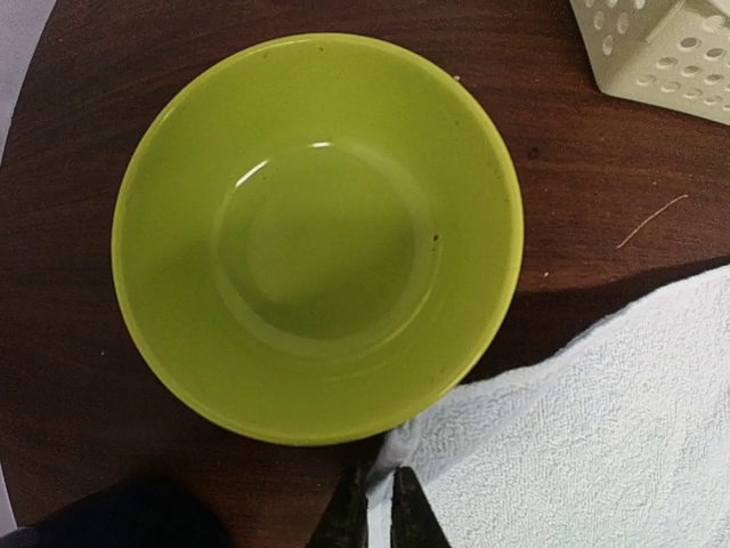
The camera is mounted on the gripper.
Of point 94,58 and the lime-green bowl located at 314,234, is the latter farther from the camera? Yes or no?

no

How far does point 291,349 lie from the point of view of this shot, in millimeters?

around 129 mm

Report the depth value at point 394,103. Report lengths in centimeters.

around 11.0 cm

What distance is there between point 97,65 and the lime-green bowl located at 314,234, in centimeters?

around 17.9 cm

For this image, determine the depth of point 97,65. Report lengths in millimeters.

around 158 mm

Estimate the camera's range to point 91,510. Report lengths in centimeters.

around 9.9 cm

